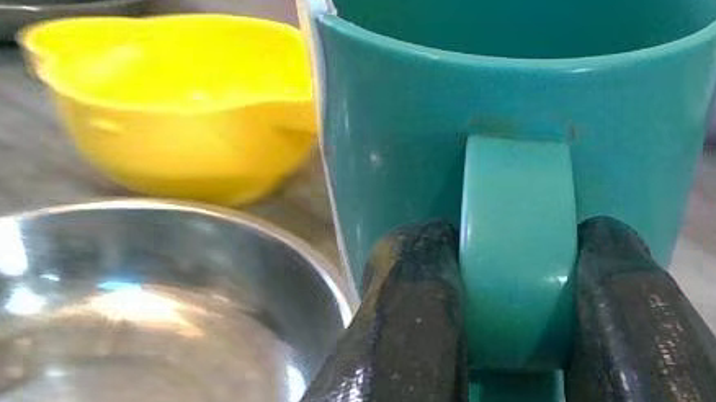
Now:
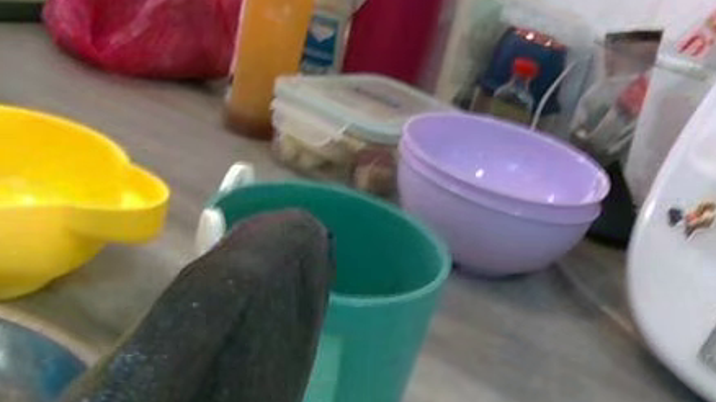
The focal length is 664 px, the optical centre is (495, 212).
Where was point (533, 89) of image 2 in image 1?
out of view
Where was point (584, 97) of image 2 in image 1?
out of view
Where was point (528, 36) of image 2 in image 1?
out of view
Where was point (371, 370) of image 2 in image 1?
hidden
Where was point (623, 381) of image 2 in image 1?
out of view
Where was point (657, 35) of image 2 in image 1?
out of view
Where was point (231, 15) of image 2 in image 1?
out of view
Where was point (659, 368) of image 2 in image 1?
out of view
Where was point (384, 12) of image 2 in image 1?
out of view
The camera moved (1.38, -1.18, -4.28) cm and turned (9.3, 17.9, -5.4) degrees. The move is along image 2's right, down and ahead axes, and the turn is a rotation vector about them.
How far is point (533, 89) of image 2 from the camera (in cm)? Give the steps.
Same point in image 1: out of view, so can't triangulate
Depth ≈ 62.0 cm
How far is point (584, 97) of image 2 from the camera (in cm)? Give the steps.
Same point in image 1: out of view, so can't triangulate
Depth ≈ 62.4 cm
